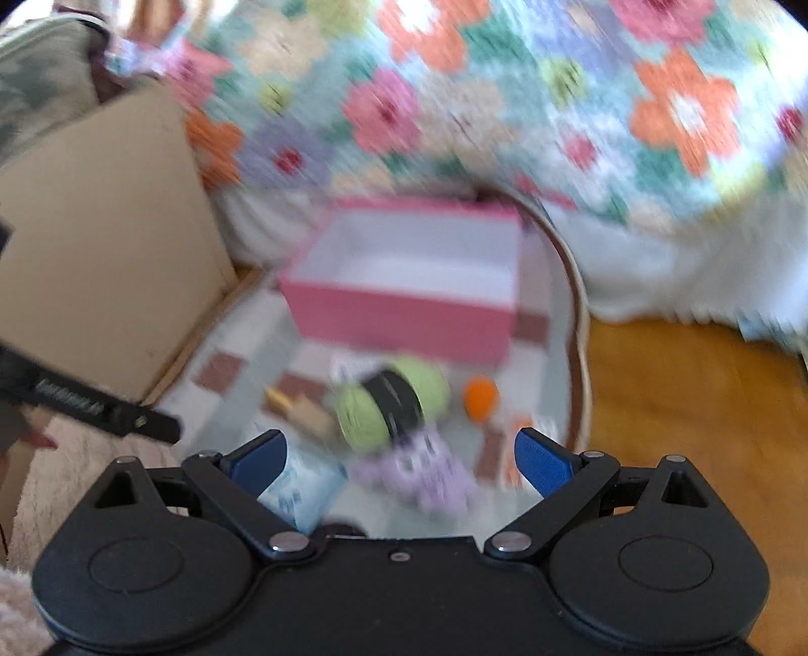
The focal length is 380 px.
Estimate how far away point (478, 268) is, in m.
0.576
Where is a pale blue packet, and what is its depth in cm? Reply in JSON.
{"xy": [301, 492], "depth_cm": 34.8}
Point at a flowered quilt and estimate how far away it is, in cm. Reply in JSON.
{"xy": [505, 111], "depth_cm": 38.0}
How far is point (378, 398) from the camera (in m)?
0.343
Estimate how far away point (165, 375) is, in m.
0.485
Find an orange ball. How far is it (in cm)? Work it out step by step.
Pixel: (481, 397)
Endpoints: (481, 377), (481, 424)
Size in pixels = 424 − 377 = 47 px
Physical size ≈ 5.2 cm
Depth = focal length × physical size ÷ size in pixels = 380 × 5.2 ÷ 47 = 42.0 cm
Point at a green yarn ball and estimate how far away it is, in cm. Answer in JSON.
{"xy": [392, 404], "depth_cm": 34.2}
